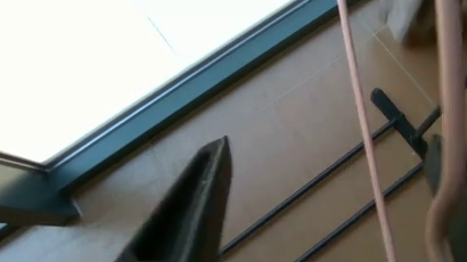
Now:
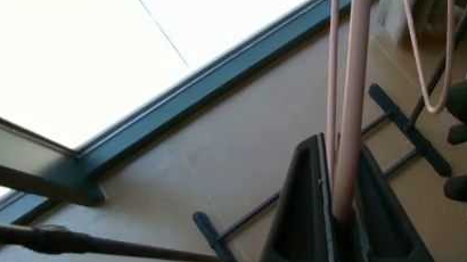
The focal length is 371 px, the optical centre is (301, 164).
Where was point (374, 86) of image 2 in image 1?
[376, 90]
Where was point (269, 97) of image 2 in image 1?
[261, 102]
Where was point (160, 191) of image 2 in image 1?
[141, 208]
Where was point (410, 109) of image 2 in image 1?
[420, 119]
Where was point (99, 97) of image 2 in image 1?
[70, 103]
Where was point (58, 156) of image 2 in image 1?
[20, 174]
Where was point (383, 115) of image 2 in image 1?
[387, 124]
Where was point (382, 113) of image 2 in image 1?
[386, 121]
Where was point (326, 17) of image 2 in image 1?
[324, 13]
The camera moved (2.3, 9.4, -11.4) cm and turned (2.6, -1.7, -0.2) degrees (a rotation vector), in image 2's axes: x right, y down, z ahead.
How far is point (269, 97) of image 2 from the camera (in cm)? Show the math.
In image 1: (261, 102)
Lens distortion: small
Corrected for the turn = (261, 102) rotated by (-2.6, 1.7, 0.2) degrees = (273, 119)
Disparity in y = 119 - 97 = 22 px
Pixels from centre = 119 - 164 = -45 px
Depth = (focal length × move down - pixels from centre × move ahead) / disparity = (371 × 9.4 - (-45) × (-11.4)) / 22 = (3487.4 - 513) / 22 = 2974.4 / 22 = 135.2 cm
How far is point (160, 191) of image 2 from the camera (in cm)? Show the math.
In image 1: (141, 208)
Lens distortion: small
Corrected for the turn = (141, 208) rotated by (-2.6, 1.7, 0.2) degrees = (153, 224)
Disparity in y = 224 - 191 = 33 px
Pixels from centre = 224 - 164 = 60 px
Depth = (focal length × move down - pixels from centre × move ahead) / disparity = (371 × 9.4 - 60 × (-11.4)) / 33 = (3487.4 - (-684)) / 33 = 4171.4 / 33 = 126.4 cm
